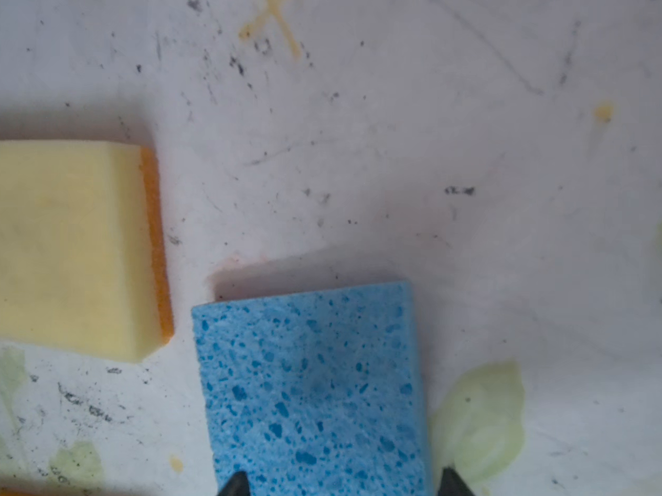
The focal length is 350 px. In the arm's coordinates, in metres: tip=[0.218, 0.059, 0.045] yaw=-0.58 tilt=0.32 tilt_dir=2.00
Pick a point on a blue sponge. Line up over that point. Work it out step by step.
Blue sponge: pixel (309, 367)
Spot straight below the gripper: (354, 445)
Error right in the picture ≈ -0.016 m
Error up in the picture ≈ 0.021 m
Picture right, in the arm's axes = (cos(yaw), sin(yaw)) = (cos(-0.58), sin(-0.58)) = (0.836, -0.548)
Picture up, in the arm's axes = (-sin(yaw), cos(yaw)) = (0.548, 0.836)
Move = error right × picture right + error up × picture up = -0.016 × (0.836, -0.548) + 0.021 × (0.548, 0.836) = (-0.002, 0.026) m
Goal = tip + move = (0.218, 0.059) + (-0.002, 0.026) = (0.216, 0.085) m
Length of the move = √((-0.002)² + 0.026²) = 0.026 m
Lined up to begin with (within 0.02 m)? 0.026 ≥ 0.02, so no
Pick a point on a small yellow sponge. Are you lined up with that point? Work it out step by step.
Small yellow sponge: pixel (23, 227)
Spot straight below the gripper: (354, 445)
Error right in the picture ≈ -0.118 m
Error up in the picture ≈ 0.059 m
Picture right, in the arm's axes = (cos(yaw), sin(yaw)) = (cos(-0.58), sin(-0.58)) = (0.836, -0.548)
Picture up, in the arm's axes = (-sin(yaw), cos(yaw)) = (0.548, 0.836)
Move = error right × picture right + error up × picture up = -0.118 × (0.836, -0.548) + 0.059 × (0.548, 0.836) = (-0.066, 0.114) m
Goal = tip + move = (0.218, 0.059) + (-0.066, 0.114) = (0.152, 0.173) m
Length of the move = √((-0.066)² + 0.114²) = 0.132 m
Lined up (within 0.02 m)? 0.132 ≥ 0.02, so no
